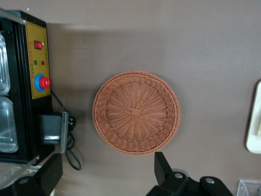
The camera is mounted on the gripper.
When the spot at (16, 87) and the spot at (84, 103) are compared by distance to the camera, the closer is the spot at (16, 87).
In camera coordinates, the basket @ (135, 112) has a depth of 22.3 in.
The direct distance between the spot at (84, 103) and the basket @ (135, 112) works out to 7.8 in.
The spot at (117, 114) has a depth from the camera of 22.7 in.
